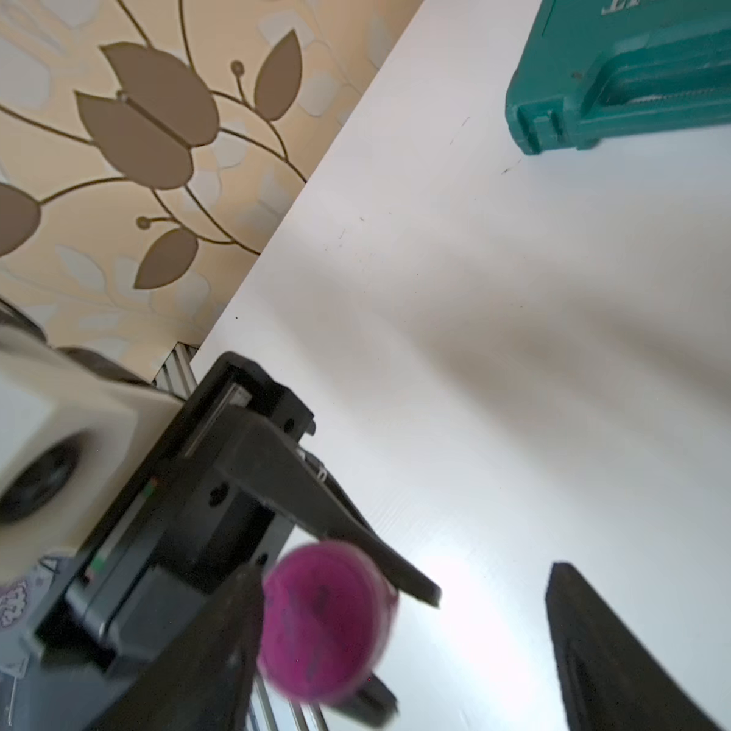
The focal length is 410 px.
Question: If we only count the gripper's forward direction, how far is the green tool case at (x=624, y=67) from the fingertips, in inches?
Answer: 10.9 in

Question: What's the horizontal offset of the green tool case from the tool tip in this view, in inches?
Answer: 6.1 in right

